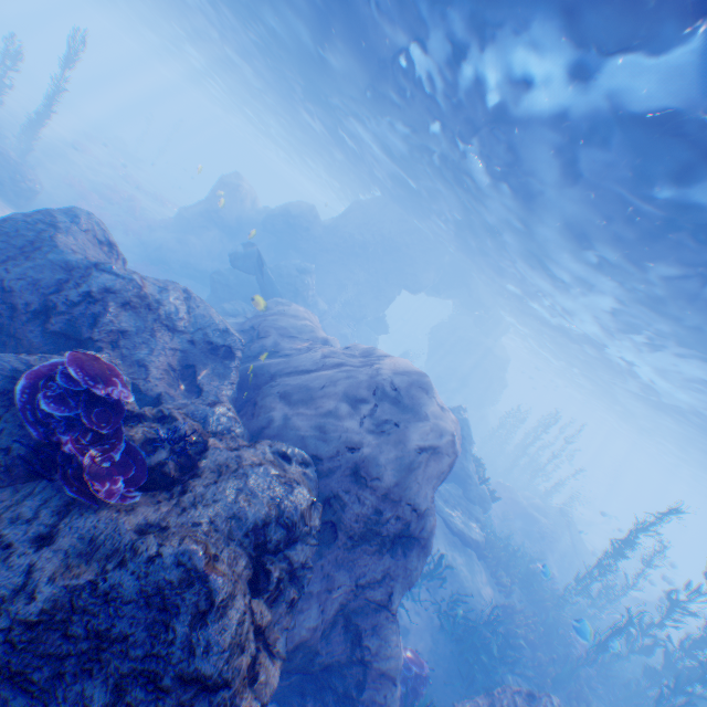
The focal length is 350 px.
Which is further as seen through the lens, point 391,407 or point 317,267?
point 317,267

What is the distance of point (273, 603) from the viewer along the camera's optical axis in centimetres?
399

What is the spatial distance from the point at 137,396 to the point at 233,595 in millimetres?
4373

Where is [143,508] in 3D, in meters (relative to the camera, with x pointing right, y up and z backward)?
(-2.27, -1.67, -3.81)

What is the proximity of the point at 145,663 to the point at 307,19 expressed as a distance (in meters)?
18.2

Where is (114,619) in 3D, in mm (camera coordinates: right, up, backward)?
(-1981, -2200, -2928)

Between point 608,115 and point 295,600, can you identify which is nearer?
point 295,600

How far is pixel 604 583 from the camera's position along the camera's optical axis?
16.1m

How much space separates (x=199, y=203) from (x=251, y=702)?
100 feet

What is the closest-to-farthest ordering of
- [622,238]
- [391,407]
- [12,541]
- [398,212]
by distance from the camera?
[12,541]
[391,407]
[622,238]
[398,212]

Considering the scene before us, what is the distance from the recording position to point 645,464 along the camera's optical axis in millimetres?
69750

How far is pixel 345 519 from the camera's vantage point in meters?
6.02

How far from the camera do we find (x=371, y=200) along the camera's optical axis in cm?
2897

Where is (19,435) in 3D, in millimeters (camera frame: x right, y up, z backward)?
(-3735, -920, -3951)

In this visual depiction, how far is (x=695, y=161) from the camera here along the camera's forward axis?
24.2ft

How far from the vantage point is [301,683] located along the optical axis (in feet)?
21.6

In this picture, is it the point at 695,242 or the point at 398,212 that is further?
the point at 398,212

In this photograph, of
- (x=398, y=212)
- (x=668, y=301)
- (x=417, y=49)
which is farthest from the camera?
(x=398, y=212)

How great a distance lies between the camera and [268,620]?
3746 mm

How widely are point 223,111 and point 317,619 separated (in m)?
62.4

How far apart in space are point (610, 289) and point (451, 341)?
24.7 m

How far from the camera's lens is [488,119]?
10.9m

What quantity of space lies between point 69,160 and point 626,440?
77.3 m
